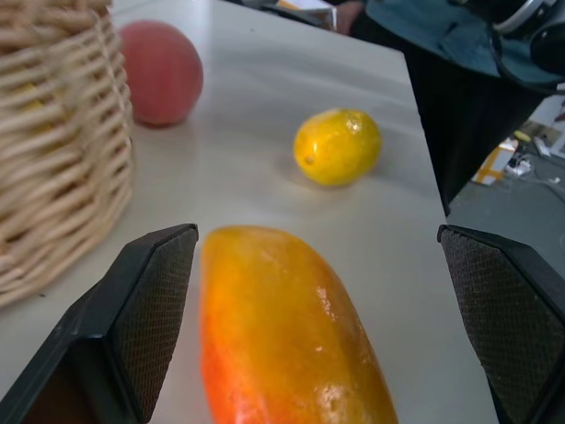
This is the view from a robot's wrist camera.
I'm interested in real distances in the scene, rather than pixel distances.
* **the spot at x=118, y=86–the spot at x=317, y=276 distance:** 5 inches
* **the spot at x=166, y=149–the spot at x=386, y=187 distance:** 6 inches
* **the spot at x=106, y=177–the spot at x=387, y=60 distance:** 23 inches
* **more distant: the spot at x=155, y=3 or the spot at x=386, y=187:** the spot at x=155, y=3
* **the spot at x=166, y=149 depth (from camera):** 10 inches
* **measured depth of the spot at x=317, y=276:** 5 inches
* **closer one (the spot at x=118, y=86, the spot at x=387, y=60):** the spot at x=118, y=86
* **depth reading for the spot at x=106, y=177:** 7 inches
